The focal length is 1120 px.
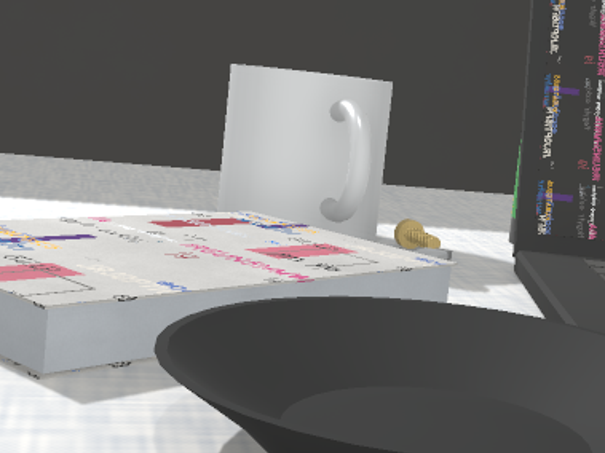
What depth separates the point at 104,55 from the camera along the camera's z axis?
902 mm

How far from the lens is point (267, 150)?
557 millimetres

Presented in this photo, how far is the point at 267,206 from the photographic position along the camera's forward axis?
0.560 m

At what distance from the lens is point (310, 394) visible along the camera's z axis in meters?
0.307

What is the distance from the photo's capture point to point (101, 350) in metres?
0.331

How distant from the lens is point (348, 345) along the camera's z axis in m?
0.331

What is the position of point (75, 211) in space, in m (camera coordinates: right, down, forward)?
(-0.117, -0.008, 0.606)

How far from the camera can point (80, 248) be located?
15.70 inches

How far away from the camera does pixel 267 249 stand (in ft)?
1.409

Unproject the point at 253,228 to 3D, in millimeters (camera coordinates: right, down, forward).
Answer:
(-20, 1, 475)

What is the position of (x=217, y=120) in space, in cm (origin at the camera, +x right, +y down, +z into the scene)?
(-6.8, -8.6, 92.6)

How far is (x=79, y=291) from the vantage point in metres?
0.334
